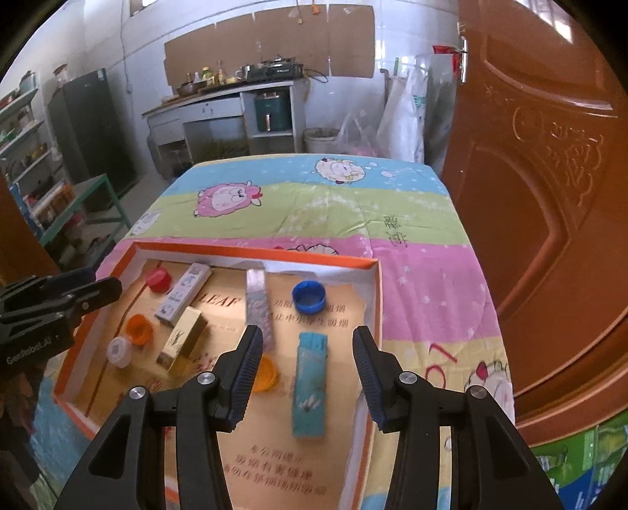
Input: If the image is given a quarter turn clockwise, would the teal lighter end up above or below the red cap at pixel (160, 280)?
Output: below
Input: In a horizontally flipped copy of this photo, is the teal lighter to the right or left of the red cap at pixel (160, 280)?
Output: left
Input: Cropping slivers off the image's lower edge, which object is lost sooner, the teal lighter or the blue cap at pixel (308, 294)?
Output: the teal lighter
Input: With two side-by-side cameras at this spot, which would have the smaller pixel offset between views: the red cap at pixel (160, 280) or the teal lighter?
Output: the red cap
